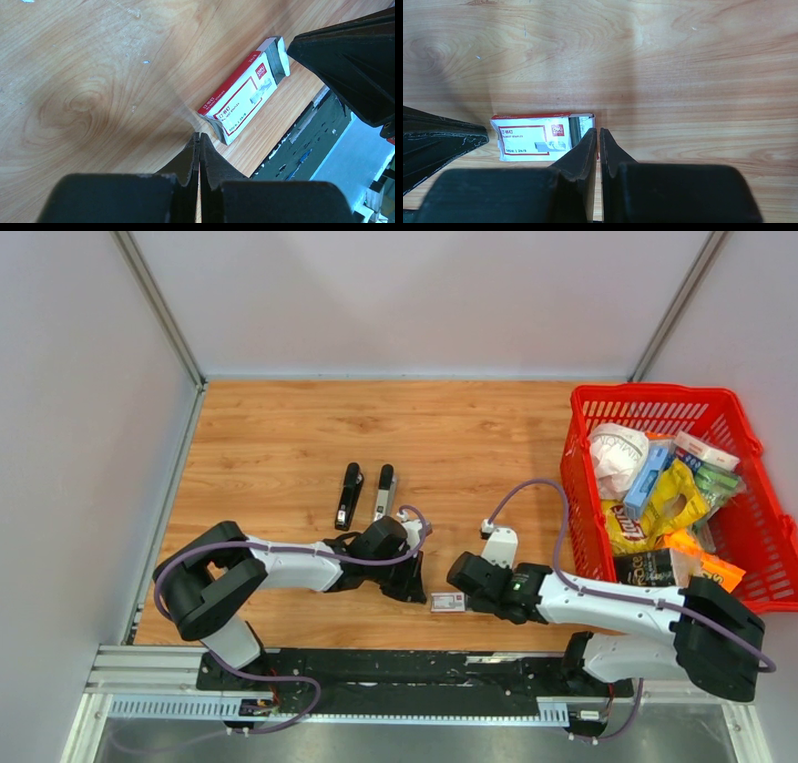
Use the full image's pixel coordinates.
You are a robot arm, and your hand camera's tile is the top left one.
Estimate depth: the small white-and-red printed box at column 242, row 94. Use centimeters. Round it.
15 cm
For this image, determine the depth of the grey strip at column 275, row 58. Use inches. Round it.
6 in
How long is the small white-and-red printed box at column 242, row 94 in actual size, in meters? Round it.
0.09 m
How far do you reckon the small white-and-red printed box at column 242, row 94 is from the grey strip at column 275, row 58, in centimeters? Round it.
4 cm
